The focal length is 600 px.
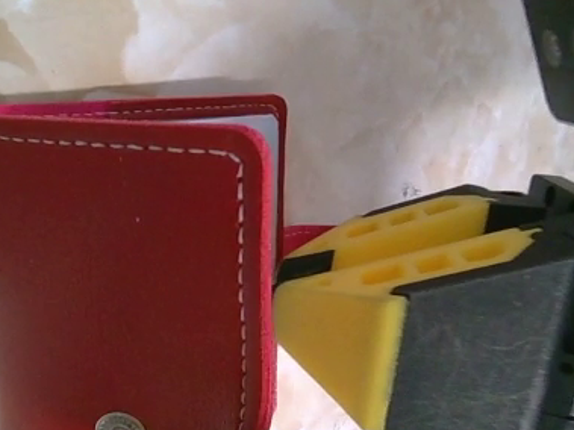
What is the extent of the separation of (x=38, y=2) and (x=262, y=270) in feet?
0.254

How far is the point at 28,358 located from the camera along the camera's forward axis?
10.4 cm

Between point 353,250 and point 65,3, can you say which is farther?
point 353,250

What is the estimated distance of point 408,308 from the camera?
126 mm

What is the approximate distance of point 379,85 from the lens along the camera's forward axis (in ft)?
0.718

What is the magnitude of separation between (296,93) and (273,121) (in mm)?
19

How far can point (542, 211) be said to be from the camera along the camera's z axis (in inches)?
6.52

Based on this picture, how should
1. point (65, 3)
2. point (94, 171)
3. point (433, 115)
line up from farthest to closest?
point (433, 115), point (65, 3), point (94, 171)

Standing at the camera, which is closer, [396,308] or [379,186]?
[396,308]

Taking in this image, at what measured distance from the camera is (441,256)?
0.461 feet

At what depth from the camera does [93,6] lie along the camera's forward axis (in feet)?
0.418

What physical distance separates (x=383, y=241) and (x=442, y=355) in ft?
0.150

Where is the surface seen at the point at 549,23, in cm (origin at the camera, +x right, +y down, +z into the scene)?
(6.6, -4.8, 15.8)

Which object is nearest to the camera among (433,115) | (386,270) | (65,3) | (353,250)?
(65,3)

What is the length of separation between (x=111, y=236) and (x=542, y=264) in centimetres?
8.5

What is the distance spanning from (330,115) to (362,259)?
0.184ft

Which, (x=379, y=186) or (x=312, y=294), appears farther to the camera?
(x=379, y=186)

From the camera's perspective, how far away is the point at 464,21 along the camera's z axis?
0.850ft

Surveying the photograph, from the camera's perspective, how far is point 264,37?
16.9cm

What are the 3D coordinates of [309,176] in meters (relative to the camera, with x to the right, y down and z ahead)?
(0.007, -0.012, 0.197)

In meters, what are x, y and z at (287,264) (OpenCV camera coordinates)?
(0.000, 0.014, 0.169)

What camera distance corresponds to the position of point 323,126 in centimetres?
19.8

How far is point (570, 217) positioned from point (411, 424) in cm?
6.0
